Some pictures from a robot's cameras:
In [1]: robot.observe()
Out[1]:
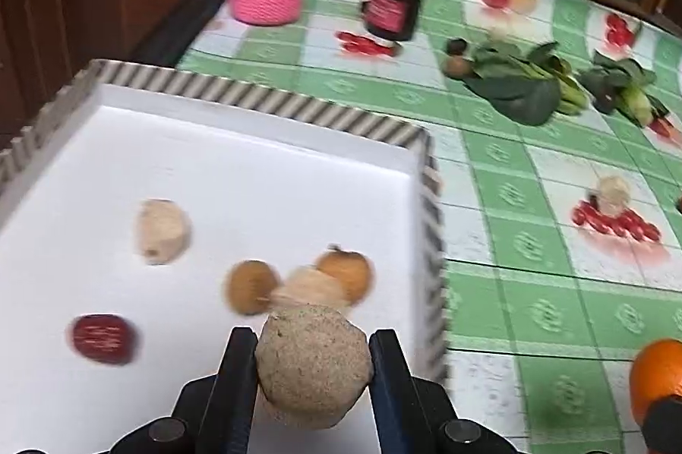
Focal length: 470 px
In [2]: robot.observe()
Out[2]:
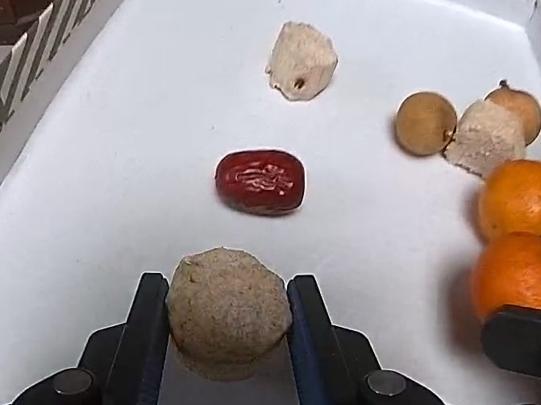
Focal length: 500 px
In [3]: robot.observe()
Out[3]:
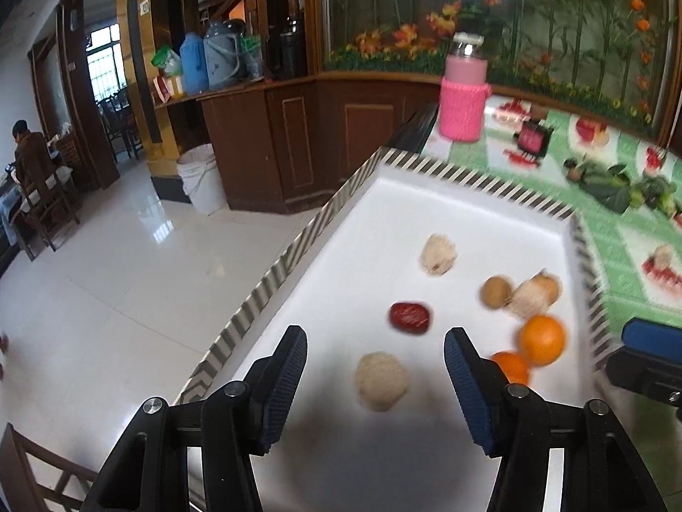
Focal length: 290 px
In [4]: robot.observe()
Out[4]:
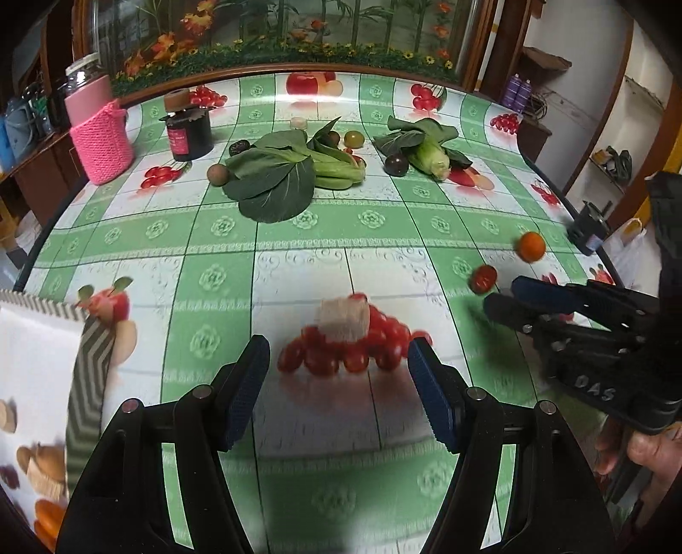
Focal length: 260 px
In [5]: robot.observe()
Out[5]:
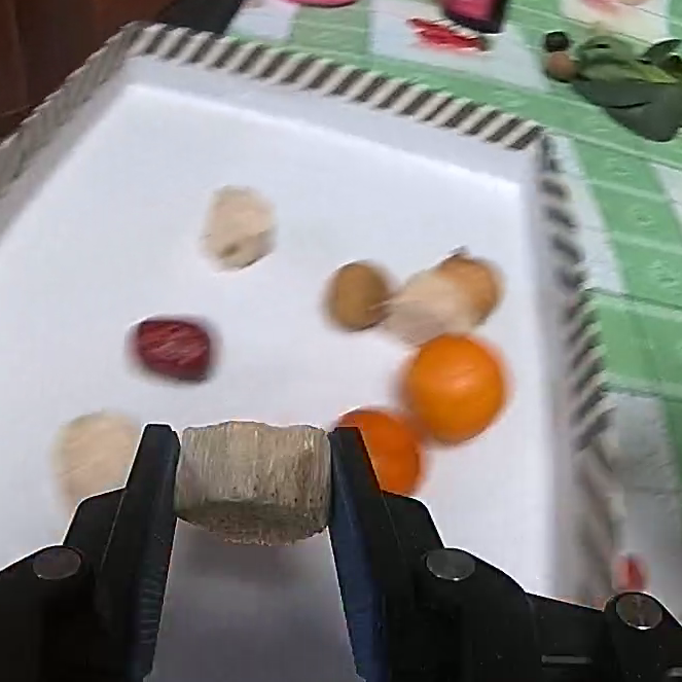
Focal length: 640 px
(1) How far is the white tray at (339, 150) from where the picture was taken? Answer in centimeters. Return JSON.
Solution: {"value_cm": 30.8}
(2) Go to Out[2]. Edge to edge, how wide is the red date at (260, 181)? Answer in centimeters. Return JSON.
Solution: {"value_cm": 2.8}
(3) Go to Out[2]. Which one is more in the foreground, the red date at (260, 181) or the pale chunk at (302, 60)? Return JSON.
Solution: {"value": "red date"}
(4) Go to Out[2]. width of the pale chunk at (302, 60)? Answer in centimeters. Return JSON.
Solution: {"value_cm": 2.6}
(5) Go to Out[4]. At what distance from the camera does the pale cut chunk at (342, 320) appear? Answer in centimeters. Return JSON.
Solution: {"value_cm": 13.6}
